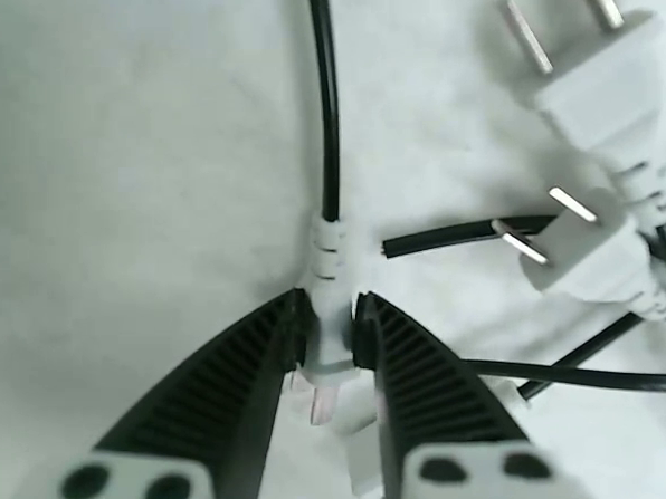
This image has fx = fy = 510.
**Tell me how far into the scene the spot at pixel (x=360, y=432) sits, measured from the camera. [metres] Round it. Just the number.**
0.17

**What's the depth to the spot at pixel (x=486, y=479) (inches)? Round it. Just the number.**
3

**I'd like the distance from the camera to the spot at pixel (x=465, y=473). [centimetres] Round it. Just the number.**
7

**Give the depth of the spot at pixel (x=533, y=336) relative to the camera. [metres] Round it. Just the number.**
0.15

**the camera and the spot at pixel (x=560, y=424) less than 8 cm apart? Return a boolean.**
false

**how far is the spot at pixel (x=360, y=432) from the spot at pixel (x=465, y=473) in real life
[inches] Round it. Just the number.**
4

